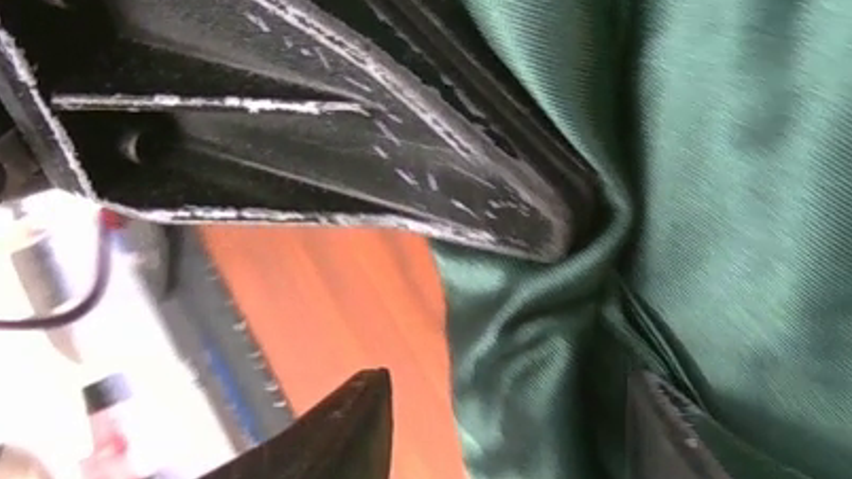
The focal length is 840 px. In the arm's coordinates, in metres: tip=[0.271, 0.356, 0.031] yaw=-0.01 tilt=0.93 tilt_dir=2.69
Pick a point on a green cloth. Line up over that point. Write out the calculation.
Green cloth: pixel (842, 15)
Spot straight below the gripper: (505, 384)
Error right in the image ≈ 0.040 m
Error up in the image ≈ 0.068 m
Image right, in the arm's axes = (cos(yaw), sin(yaw)) = (cos(-0.01), sin(-0.01)) = (1.000, -0.010)
Image up, in the arm's axes = (-sin(yaw), cos(yaw)) = (0.010, 1.000)
Move = error right × image right + error up × image up = 0.040 × (1.000, -0.010) + 0.068 × (0.010, 1.000) = (0.041, 0.068) m
Goal = tip + move = (0.271, 0.356) + (0.041, 0.068) = (0.312, 0.424) m
Length of the move = √(0.041² + 0.068²) = 0.079 m
Already lined up (within 0.02 m)? 0.079 ≥ 0.02, so no
